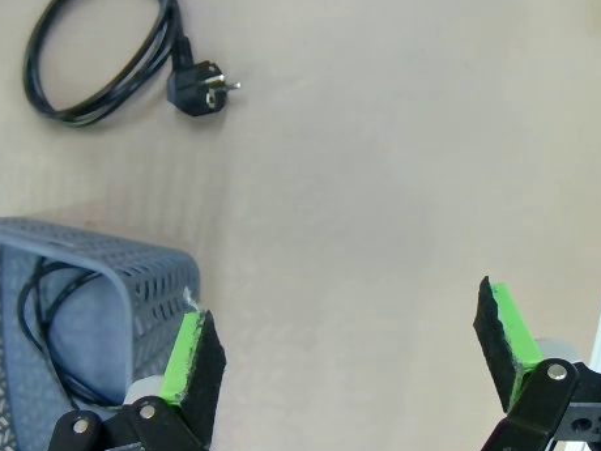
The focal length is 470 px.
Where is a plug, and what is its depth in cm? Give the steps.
Position in the image: (196, 86)
Endpoints: (182, 110), (216, 65)
Apparent span = √((216 − 182)² + (110 − 65)²) = 56 px
Actual span ≈ 3.9 cm
Distance = focal length × actual span / apparent span = 470 × 3.9 / 56 = 32.7 cm
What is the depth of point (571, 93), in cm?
32.8
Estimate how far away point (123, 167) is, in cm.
34.1
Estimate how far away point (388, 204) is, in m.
0.333
